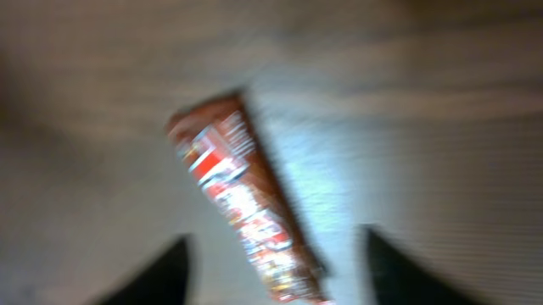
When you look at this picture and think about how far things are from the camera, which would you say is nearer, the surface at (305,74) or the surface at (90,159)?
The surface at (305,74)

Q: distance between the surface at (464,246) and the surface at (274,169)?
13.4cm

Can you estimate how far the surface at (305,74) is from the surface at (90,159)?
17.5cm

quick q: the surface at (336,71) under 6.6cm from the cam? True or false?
False

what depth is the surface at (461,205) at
16.5cm

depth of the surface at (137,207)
22.5cm

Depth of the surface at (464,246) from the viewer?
17.9cm

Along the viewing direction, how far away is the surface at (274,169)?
17.9cm

